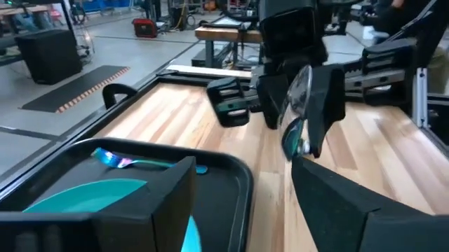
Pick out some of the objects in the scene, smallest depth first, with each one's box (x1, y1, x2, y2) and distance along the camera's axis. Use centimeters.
1. teal plate: [23, 179, 201, 252]; 32.4 cm
2. black tray: [0, 138, 253, 252]; 33.7 cm
3. iridescent metal spoon: [92, 148, 208, 174]; 41.0 cm
4. wooden workbench: [98, 66, 449, 252]; 47.3 cm
5. wooden workbench: [195, 27, 262, 43]; 169.8 cm
6. black floor mat: [21, 66, 129, 113]; 258.7 cm
7. black speaker box: [15, 29, 82, 85]; 282.8 cm

